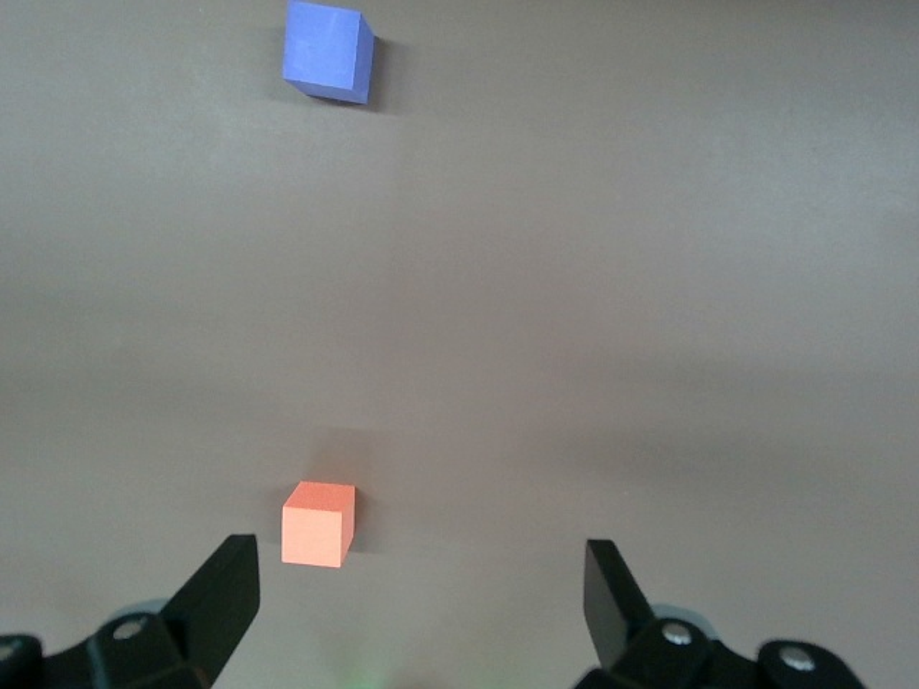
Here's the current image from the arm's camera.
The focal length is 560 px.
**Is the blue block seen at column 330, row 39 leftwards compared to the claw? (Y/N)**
Y.

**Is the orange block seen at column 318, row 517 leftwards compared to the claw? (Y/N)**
Y.

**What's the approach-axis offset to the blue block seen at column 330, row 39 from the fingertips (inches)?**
About 12.5 in along the axis.

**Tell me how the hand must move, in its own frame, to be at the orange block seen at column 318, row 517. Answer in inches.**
Go 5.1 in to the left, 6.0 in down and 14.5 in forward.

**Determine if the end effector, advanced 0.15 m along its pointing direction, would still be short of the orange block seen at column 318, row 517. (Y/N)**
Y.

